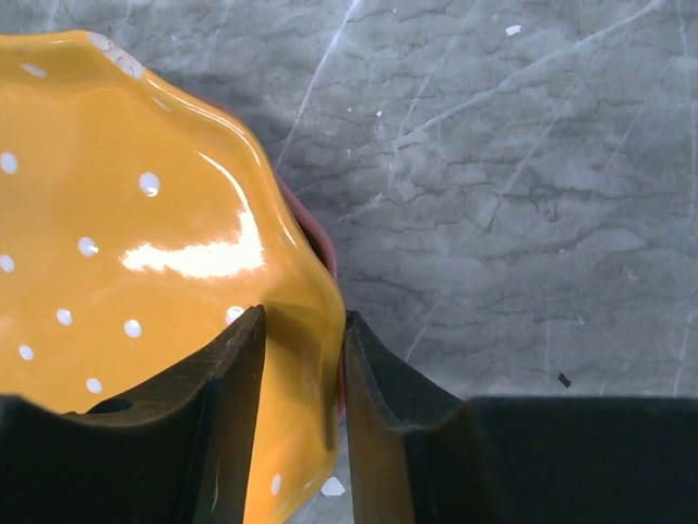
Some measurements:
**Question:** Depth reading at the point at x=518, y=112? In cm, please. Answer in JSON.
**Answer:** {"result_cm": 15.6}

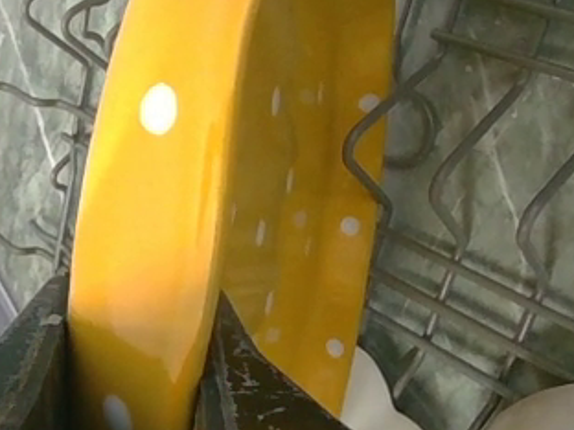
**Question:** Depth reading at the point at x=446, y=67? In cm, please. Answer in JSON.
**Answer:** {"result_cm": 27.1}

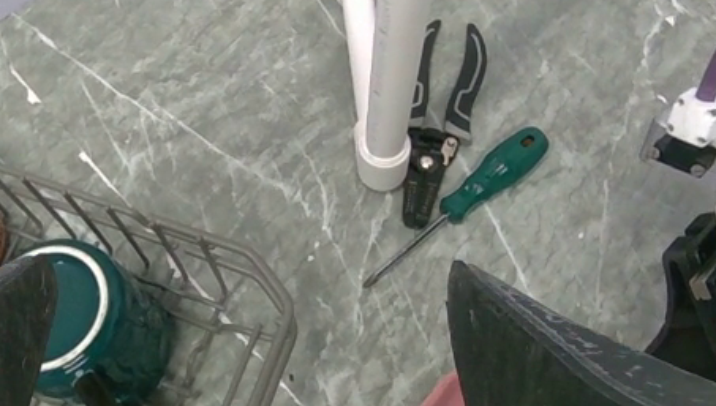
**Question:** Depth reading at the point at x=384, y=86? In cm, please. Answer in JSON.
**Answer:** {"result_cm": 36.7}

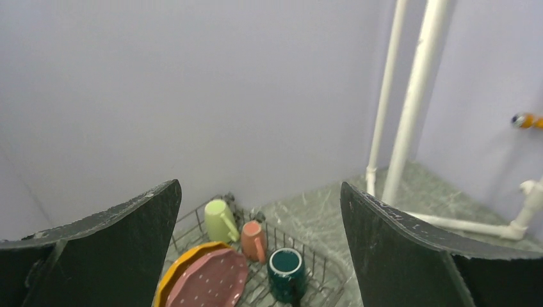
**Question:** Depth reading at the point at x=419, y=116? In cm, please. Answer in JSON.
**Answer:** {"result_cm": 98.3}

